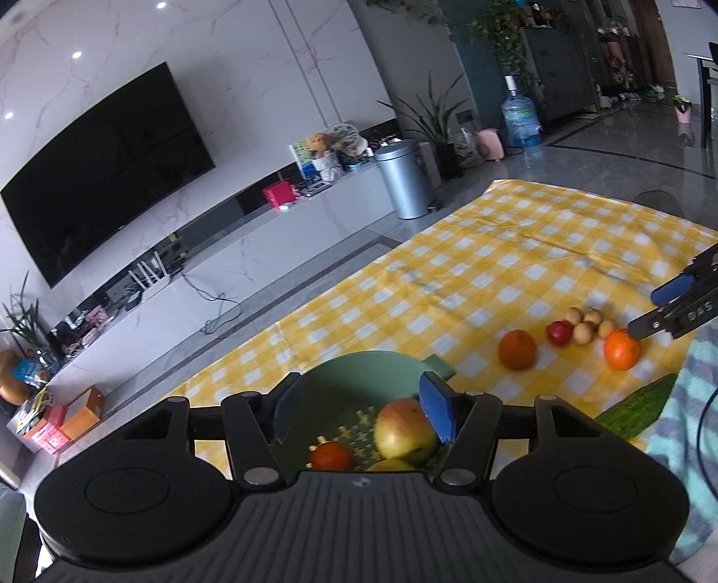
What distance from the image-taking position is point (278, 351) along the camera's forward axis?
1.785ft

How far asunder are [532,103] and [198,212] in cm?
247.6

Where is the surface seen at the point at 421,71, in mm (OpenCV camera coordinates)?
(437, -1636, 1964)

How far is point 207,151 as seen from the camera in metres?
1.514

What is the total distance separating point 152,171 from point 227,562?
188.2 centimetres

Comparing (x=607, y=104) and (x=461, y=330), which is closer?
(x=461, y=330)

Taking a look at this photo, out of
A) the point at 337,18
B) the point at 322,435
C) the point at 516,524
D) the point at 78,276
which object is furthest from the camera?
the point at 337,18

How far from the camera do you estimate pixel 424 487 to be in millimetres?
55

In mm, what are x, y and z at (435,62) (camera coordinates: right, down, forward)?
(553, -1753, 1973)

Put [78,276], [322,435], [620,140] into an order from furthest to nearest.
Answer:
[620,140], [78,276], [322,435]

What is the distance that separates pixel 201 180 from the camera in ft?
5.379

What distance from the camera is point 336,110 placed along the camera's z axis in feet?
6.028

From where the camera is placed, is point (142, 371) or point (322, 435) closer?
point (322, 435)

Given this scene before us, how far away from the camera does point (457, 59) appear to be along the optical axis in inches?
79.98

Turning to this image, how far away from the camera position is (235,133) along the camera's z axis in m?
1.623

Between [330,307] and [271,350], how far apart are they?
0.419 ft

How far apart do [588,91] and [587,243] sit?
349.5cm

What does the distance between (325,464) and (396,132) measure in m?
2.205

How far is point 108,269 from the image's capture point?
1.539 metres

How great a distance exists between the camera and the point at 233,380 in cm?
52.5

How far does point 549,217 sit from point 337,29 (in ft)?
6.360

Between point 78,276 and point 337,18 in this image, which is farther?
point 337,18

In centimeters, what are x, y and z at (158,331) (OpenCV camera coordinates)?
(-108.6, 16.9, 156.2)
